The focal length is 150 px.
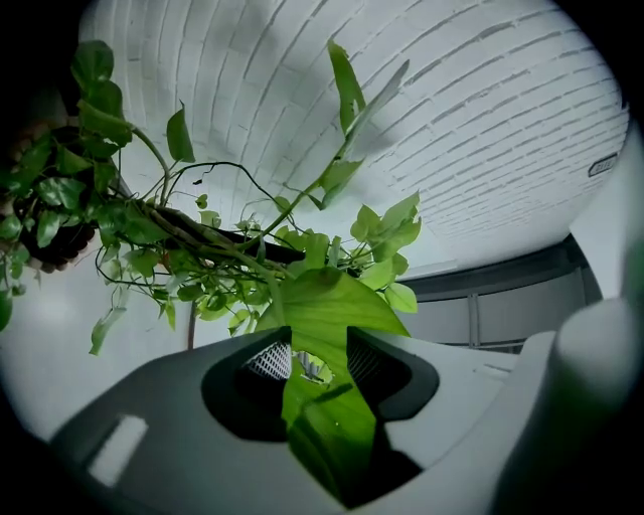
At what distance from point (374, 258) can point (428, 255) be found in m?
1.148

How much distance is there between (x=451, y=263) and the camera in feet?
4.075

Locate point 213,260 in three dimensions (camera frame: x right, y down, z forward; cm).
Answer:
(-23.9, 1.4, 29.6)

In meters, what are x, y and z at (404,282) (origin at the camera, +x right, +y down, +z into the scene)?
(1.359, 0.472, 2.313)

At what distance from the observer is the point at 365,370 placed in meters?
0.078

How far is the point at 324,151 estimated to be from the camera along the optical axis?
42.3 cm

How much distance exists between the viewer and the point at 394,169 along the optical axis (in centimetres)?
46.1

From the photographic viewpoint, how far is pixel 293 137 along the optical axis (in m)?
0.380

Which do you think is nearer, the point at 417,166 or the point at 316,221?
the point at 417,166

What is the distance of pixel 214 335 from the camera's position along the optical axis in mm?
2769

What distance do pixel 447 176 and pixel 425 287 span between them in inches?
81.67

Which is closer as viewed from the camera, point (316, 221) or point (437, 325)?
point (316, 221)

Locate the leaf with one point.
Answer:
(327,342)

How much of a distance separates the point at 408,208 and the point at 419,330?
6.431ft

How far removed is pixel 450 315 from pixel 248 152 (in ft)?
7.392

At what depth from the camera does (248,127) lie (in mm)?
341

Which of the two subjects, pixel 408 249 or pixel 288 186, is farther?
pixel 408 249

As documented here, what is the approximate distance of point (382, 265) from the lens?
411 millimetres
